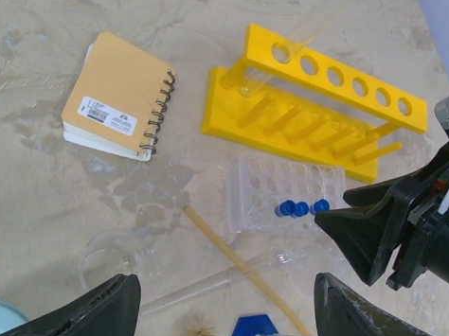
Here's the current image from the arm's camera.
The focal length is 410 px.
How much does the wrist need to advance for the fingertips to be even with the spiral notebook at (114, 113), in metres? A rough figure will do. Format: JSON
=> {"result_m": 0.24}
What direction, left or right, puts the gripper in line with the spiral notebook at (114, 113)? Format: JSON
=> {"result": "left"}
